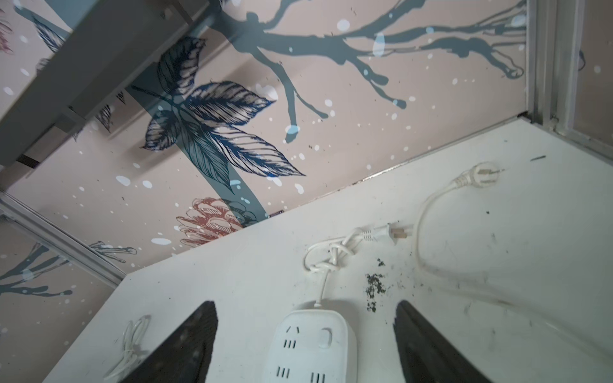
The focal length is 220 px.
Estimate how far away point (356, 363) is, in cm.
22.0
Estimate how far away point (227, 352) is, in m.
0.32
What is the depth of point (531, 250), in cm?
22.0
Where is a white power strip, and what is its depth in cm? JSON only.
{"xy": [314, 347], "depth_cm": 22.8}
